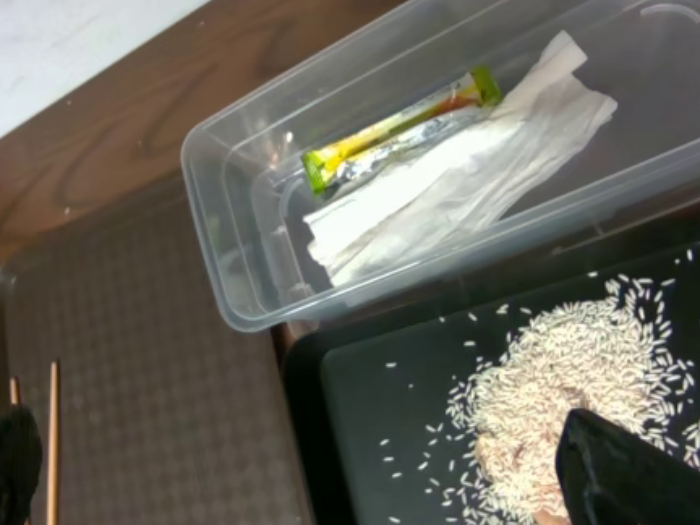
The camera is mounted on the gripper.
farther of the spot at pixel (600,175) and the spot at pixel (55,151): The spot at pixel (55,151)
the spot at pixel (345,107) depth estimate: 0.371m
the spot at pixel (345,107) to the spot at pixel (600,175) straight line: 0.167m
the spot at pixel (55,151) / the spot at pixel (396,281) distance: 0.383m
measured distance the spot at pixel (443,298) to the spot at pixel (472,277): 0.023m
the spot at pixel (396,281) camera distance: 0.324m
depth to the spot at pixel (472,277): 0.343m
